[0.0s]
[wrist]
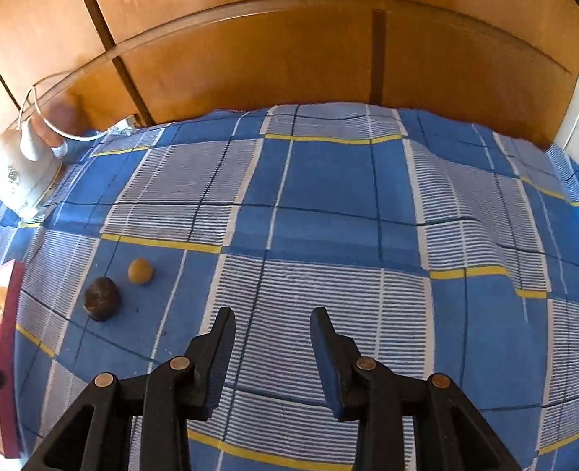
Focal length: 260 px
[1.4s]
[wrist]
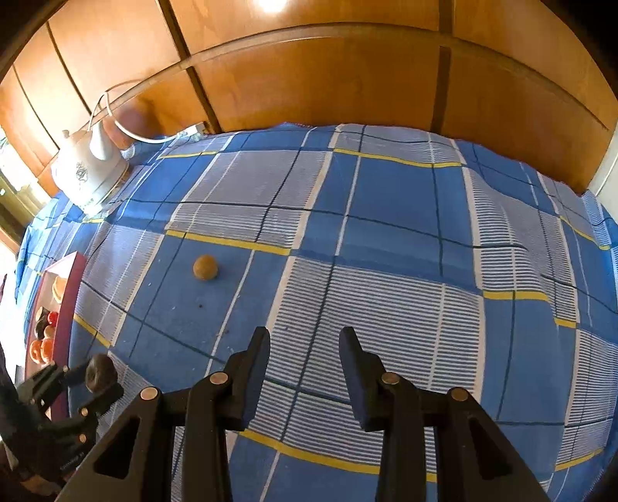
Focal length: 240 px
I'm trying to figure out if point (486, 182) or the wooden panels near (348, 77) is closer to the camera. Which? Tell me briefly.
The closer one is point (486, 182).

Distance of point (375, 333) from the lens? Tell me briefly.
Close to 169mm.

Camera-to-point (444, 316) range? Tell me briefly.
Point (444, 316) sits about 163mm away.

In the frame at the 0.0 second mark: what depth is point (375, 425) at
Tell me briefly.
Around 50mm.

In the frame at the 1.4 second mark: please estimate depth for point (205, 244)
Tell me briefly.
The depth is 237mm.

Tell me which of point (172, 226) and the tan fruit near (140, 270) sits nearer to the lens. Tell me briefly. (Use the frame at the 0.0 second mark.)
the tan fruit near (140, 270)

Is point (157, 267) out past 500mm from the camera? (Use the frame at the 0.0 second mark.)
No

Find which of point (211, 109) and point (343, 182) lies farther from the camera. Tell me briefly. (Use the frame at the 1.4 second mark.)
Probably point (211, 109).

